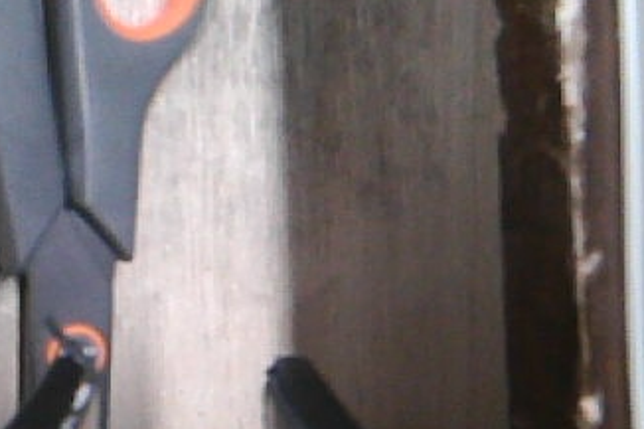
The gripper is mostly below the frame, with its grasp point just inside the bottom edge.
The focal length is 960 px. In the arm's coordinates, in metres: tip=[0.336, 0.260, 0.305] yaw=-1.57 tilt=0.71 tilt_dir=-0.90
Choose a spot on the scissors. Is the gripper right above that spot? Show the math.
Scissors: pixel (46, 76)
Spot straight below the gripper: (4, 367)
Gap right in the image: about 0.007 m
Gap up in the image: about 0.051 m
Image right, in the arm's axes = (cos(yaw), sin(yaw)) = (cos(-1.57), sin(-1.57)) = (0.001, -1.000)
Image up, in the arm's axes = (-sin(yaw), cos(yaw)) = (1.000, 0.001)
Move = gap right * image right + gap up * image up = 0.007 * (0.001, -1.000) + 0.051 * (1.000, 0.001) = (0.051, -0.007) m
Goal = tip + move = (0.336, 0.260) + (0.051, -0.007) = (0.387, 0.253) m
Distance to move = sqrt(0.051^2 + (-0.007)^2) = 0.051 m
Lined up (within 0.02 m)? 0.051 >= 0.02, so no
